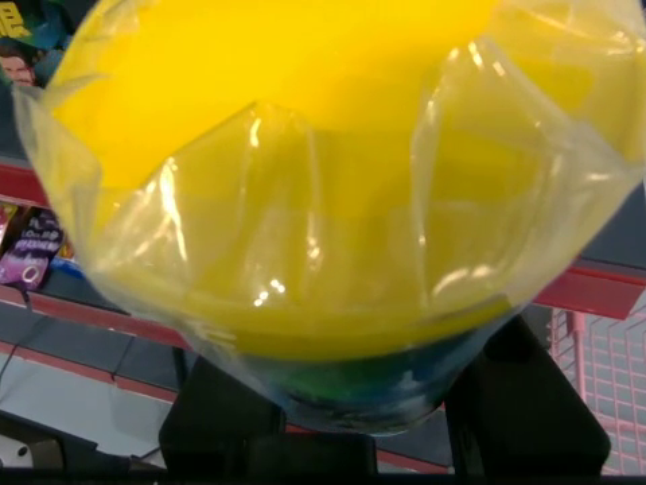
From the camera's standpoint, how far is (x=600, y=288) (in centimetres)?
33.6

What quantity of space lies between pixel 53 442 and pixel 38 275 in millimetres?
511

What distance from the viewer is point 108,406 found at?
1.172m

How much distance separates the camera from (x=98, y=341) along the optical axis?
1189 mm

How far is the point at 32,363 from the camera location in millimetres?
1244

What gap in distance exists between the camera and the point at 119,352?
3.842ft

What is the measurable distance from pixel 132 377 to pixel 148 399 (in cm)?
7.9

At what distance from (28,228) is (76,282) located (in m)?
0.186

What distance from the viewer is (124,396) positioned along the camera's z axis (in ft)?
3.870

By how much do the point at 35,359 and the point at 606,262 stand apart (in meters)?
1.343

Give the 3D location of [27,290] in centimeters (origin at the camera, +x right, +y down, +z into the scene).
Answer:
(-55.6, 9.0, 83.1)

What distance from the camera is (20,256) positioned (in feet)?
2.836

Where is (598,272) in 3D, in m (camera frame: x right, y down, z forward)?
(0.205, 0.023, 0.329)

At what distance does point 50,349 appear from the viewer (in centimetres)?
119.2

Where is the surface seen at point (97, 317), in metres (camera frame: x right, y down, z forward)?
(-0.412, 0.137, 0.809)

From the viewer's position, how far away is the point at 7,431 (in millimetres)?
433
